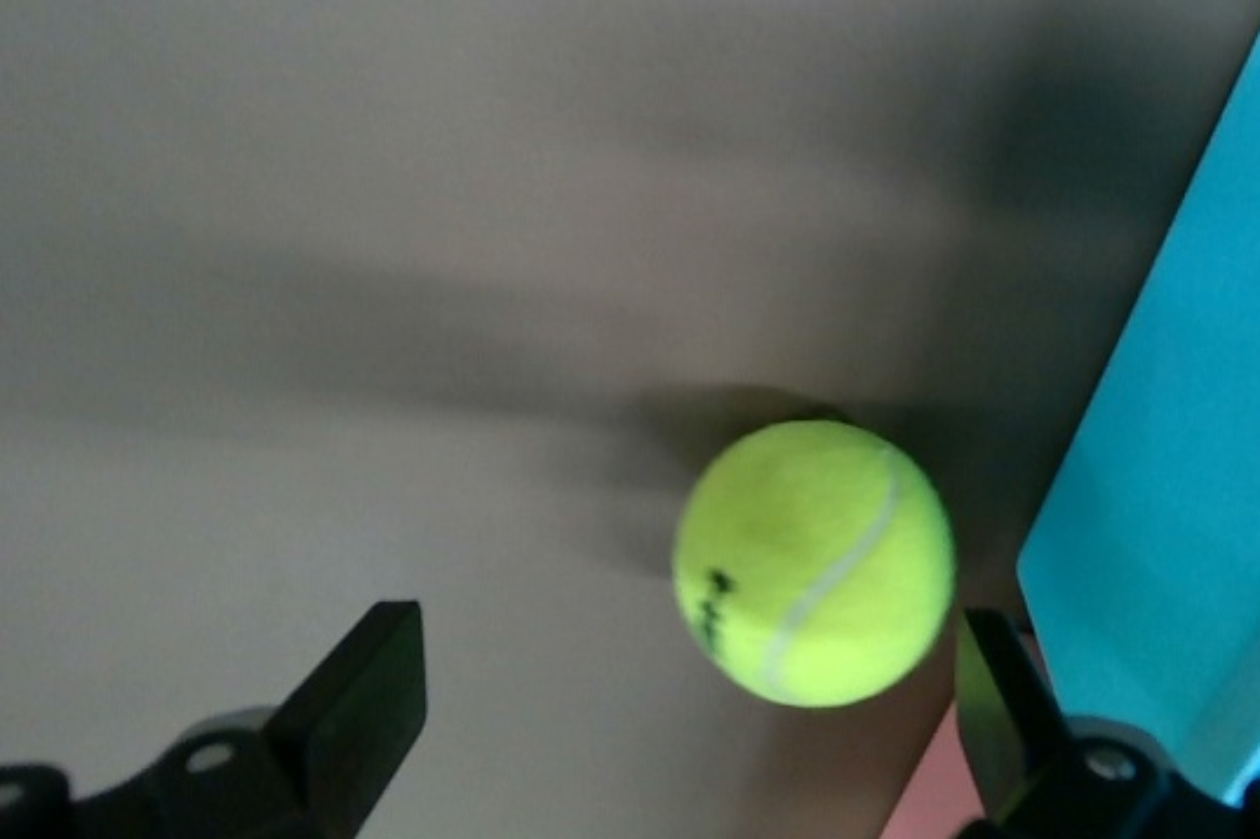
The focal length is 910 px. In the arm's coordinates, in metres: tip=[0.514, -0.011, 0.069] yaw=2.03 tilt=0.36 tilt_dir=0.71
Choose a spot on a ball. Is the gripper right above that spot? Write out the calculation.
Ball: pixel (814, 558)
Going straight down, the gripper lands at: (684, 407)
Gap right in the image: about 0.025 m
Gap up in the image: about -0.006 m
Image right, in the arm's axes = (cos(yaw), sin(yaw)) = (cos(2.03), sin(2.03)) = (-0.443, 0.896)
Image up, in the arm's axes = (-sin(yaw), cos(yaw)) = (-0.896, -0.443)
Move = gap right * image right + gap up * image up = 0.025 * (-0.443, 0.896) + (-0.006) * (-0.896, -0.443) = (-0.006, 0.025) m
New position = tip + move = (0.514, -0.011) + (-0.006, 0.025) = (0.508, 0.014) m
Distance to move = sqrt((-0.006)^2 + 0.025^2) = 0.026 m
Lined up (within 0.02 m)? 0.026 >= 0.02, so no
